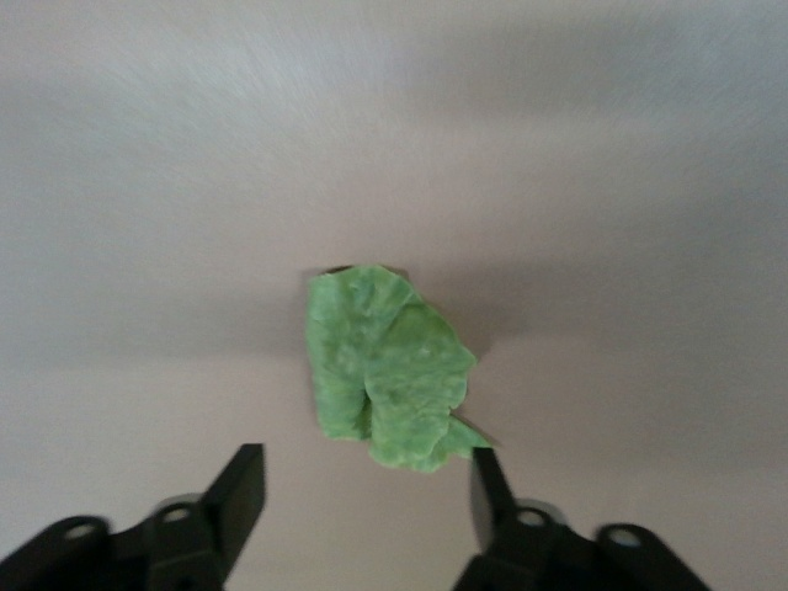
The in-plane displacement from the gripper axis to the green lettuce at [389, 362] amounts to 0.6 centimeters right and 2.5 centimeters up.
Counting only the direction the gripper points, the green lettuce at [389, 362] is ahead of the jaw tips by 7.4 centimeters.
